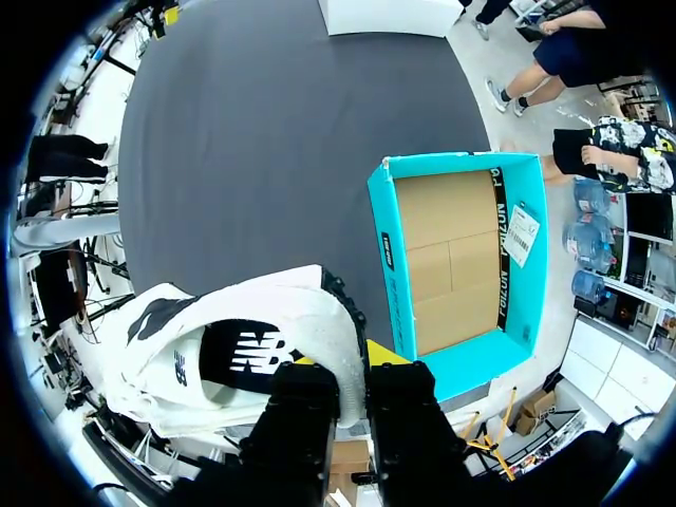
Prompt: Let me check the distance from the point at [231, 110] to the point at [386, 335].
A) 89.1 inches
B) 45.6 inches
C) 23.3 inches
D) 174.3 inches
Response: C)

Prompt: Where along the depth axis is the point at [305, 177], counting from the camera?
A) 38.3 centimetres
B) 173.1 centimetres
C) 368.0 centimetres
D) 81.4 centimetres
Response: A)

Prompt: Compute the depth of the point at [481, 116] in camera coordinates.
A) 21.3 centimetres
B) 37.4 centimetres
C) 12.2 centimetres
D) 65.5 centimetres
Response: B)

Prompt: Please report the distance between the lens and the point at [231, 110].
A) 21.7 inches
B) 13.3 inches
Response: B)

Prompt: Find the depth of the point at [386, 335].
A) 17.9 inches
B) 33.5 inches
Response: A)

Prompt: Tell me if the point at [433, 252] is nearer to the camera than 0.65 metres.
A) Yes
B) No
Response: A)

